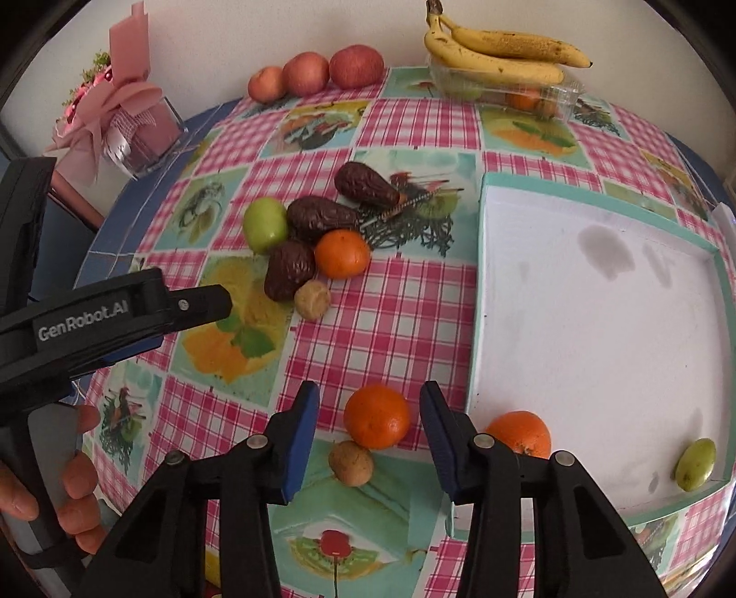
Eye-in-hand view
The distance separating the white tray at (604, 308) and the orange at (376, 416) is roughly 17.0 centimeters.
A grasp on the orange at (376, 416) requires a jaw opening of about 3.4 centimeters.
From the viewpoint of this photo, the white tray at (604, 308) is 14.5 centimeters away.
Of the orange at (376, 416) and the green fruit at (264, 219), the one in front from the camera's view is the orange.
